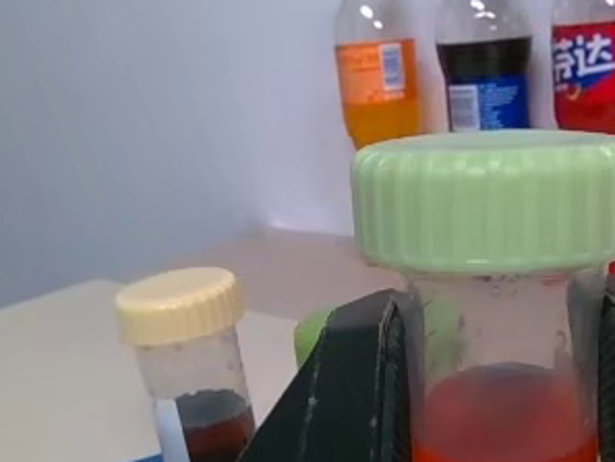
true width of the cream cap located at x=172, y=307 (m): 0.033
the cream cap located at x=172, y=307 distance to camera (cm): 21.5
